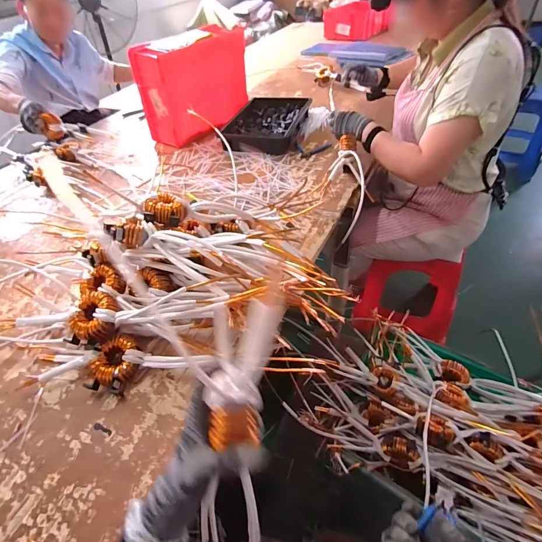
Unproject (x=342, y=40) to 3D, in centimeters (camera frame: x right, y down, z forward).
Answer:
(42.5, -138.6, 208.1)

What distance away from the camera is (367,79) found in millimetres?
1143

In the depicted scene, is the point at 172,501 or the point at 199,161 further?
the point at 199,161

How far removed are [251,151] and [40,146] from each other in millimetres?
787

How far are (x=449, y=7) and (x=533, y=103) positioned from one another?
153.4cm

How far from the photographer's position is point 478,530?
0.662m

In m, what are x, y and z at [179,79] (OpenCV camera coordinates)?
(-0.282, -0.589, 1.046)

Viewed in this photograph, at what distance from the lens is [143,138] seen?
50.73 inches

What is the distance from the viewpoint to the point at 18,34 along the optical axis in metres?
1.243

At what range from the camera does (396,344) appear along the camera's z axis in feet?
3.271

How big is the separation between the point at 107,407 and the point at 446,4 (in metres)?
1.067

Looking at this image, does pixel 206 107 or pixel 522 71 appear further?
pixel 206 107

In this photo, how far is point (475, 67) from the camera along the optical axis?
29.78 inches

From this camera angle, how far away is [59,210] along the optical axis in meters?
0.975

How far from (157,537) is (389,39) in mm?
2392

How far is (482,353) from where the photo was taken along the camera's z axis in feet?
5.440

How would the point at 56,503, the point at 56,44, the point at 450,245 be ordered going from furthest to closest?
the point at 56,44 → the point at 450,245 → the point at 56,503

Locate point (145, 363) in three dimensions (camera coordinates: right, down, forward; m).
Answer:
(-0.204, 0.150, 0.540)

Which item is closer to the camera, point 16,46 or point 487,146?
point 487,146

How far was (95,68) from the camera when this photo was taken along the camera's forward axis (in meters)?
1.519

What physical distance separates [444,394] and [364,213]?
546 mm

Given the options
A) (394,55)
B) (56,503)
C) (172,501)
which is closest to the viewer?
(172,501)

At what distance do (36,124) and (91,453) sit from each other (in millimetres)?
1037
